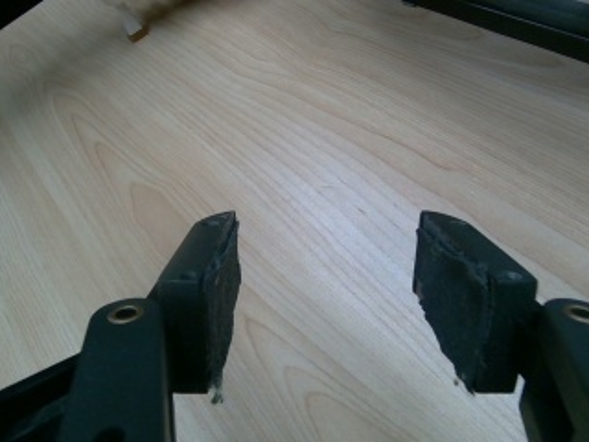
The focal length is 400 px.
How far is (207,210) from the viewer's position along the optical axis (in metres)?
0.236

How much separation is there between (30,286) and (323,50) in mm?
244

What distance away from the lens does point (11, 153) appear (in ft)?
1.030

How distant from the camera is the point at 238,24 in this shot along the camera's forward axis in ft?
1.052

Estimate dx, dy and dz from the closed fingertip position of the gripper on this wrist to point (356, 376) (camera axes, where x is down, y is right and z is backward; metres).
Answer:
(0.061, 0.017, -0.060)

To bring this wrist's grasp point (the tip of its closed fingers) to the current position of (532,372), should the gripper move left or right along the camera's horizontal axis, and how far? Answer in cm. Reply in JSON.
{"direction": "right", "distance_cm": 3.1}

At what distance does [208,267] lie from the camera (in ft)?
0.244

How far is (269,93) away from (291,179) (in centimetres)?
7.7

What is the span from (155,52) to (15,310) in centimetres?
22.1

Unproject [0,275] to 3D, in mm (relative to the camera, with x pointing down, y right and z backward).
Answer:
(35, -187, -254)

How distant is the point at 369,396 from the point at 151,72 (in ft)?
0.930

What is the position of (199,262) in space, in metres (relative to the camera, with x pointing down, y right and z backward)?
(0.008, -0.018, -0.076)

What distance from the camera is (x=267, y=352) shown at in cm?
18.7

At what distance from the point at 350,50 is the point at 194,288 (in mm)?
247

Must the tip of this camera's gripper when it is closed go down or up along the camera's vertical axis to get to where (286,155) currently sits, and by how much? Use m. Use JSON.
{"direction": "up", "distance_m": 0.046}

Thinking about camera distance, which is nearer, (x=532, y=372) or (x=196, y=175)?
(x=532, y=372)

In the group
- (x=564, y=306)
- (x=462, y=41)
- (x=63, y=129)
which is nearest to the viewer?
(x=564, y=306)

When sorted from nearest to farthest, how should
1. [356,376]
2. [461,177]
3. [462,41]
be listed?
[356,376], [461,177], [462,41]

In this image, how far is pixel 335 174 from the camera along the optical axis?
8.91 inches

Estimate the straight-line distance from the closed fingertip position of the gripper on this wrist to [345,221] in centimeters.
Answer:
9.9

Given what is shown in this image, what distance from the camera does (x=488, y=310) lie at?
0.070 meters

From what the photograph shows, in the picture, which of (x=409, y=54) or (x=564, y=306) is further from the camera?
(x=409, y=54)

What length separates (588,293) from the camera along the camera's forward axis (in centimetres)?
16.5

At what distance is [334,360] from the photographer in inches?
7.00

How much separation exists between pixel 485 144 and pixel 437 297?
0.496 feet

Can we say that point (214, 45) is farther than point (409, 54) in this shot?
Yes

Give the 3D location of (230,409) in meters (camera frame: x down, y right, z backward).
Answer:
(0.084, -0.028, -0.179)
